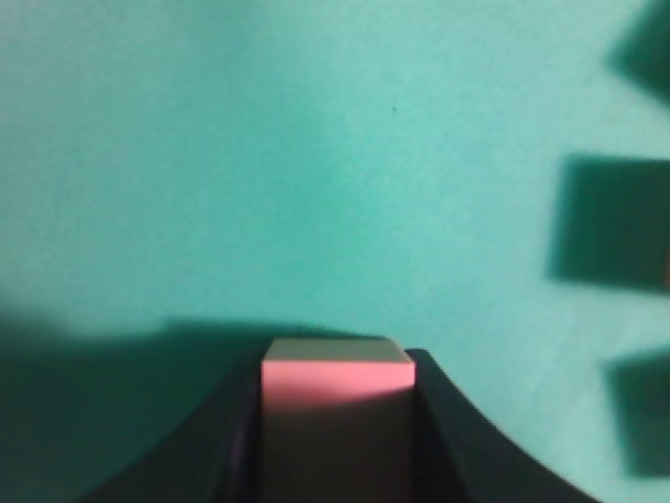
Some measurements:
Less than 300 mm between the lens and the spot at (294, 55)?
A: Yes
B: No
A
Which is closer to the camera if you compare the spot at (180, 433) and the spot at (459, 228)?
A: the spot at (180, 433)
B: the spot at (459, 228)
A
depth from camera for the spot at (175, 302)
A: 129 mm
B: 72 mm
A
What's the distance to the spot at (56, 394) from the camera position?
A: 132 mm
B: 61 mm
A
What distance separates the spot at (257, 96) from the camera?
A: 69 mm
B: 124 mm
B
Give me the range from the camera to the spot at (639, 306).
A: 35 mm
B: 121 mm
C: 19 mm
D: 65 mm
B
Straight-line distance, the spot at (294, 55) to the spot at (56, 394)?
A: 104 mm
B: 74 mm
A
